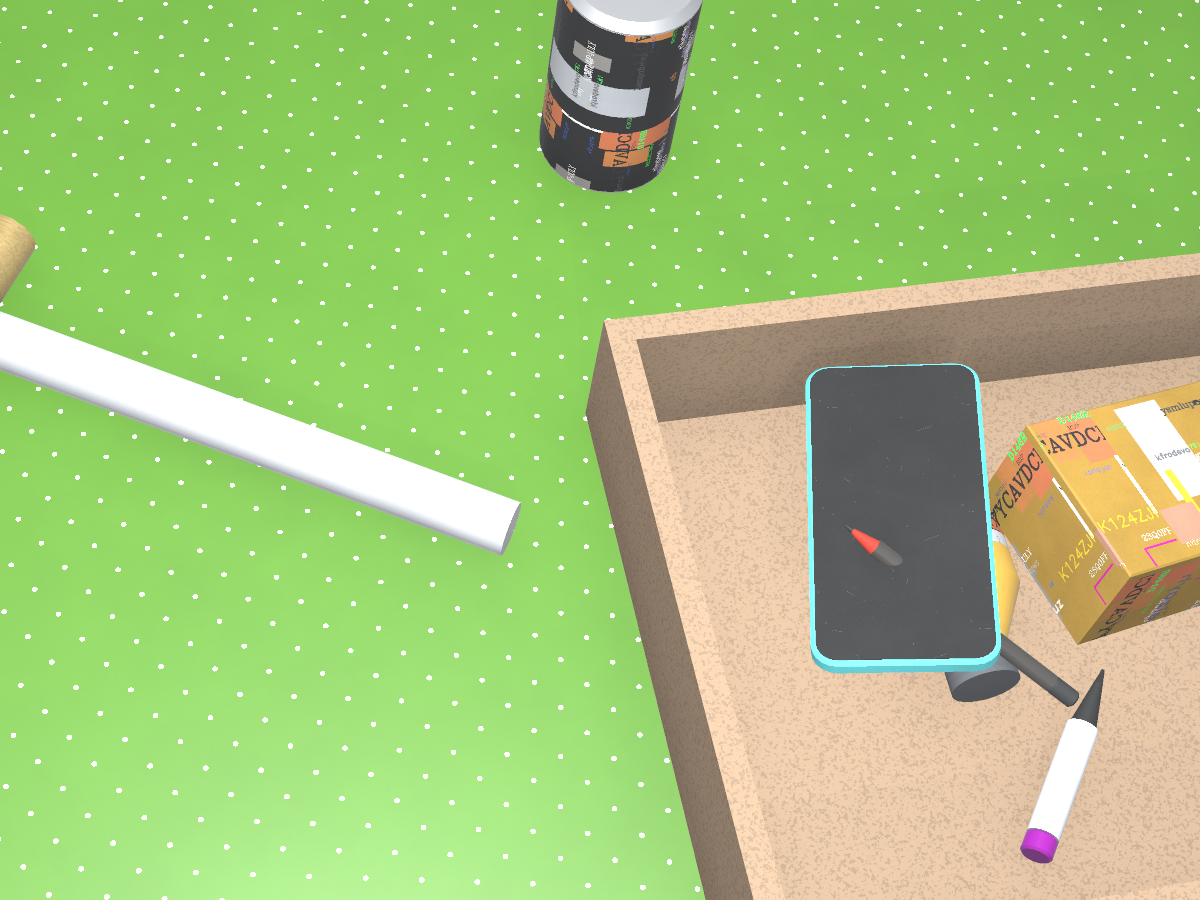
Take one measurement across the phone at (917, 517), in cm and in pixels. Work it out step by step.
True size ≈ 7.5 cm
Edges: (808, 520), (990, 516)
Size in pixels = √((990 − 808)² + (520 − 516)²) = 182 px
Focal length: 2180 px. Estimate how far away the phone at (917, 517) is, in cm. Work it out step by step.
Distance = focal length × true size ÷ size in pixels = 2180 × 7.5 ÷ 182 = 89.8 cm
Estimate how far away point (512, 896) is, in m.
0.88
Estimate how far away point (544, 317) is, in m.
1.03
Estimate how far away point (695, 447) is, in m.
1.00
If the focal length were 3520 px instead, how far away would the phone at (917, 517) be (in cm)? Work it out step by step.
Distance = focal length × true size ÷ size in pixels = 3520 × 7.5 ÷ 182 = 145.1 cm
